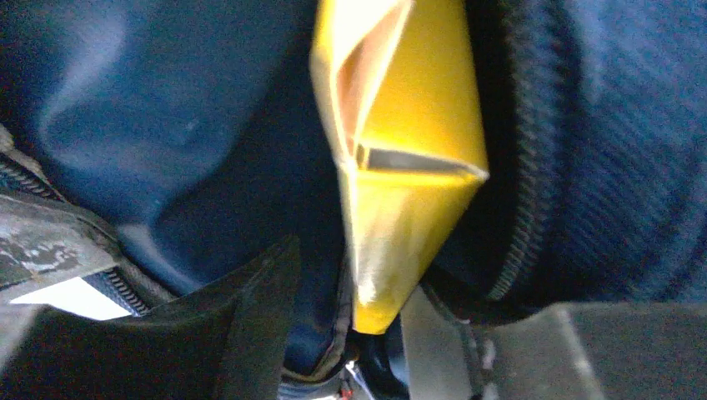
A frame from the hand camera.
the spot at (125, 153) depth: 2.9 in.
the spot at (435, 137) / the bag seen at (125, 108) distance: 2.4 in.
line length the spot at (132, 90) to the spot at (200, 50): 0.6 in.
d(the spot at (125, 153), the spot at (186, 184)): 0.5 in.
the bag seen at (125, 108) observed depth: 2.8 in.
